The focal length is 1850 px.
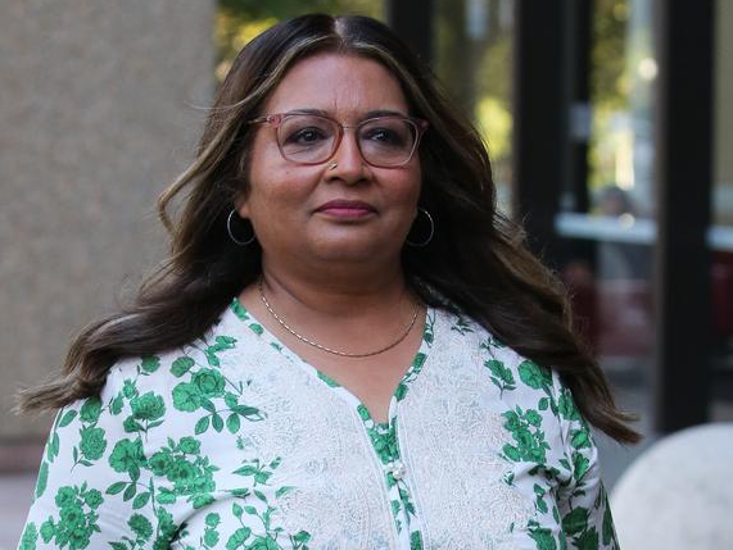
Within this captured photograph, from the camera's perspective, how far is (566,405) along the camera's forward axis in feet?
10.2

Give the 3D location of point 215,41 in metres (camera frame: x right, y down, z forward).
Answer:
(-0.75, -1.16, 9.14)

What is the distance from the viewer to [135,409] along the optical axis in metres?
2.84

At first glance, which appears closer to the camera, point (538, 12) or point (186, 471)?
point (186, 471)

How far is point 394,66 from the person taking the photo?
2.99 m

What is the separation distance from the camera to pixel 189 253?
3.15 metres

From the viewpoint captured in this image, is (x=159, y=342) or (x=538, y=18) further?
(x=538, y=18)

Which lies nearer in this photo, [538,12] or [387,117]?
[387,117]

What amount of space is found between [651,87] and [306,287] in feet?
24.9

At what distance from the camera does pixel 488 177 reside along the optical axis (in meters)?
3.28

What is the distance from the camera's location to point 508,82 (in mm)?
11398

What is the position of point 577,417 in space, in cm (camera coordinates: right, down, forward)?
(36, 24, 314)

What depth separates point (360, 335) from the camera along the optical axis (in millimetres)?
3040

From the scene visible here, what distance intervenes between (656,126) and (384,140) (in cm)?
731

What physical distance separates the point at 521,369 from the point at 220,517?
63 centimetres

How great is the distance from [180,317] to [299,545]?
0.46m

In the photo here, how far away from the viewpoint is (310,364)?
2.96 m

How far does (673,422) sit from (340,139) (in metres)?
7.31

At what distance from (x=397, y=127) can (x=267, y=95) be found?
213 mm

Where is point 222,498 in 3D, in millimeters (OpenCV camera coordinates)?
(-215, 335, 2766)

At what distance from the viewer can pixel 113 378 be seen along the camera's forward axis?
2877 millimetres
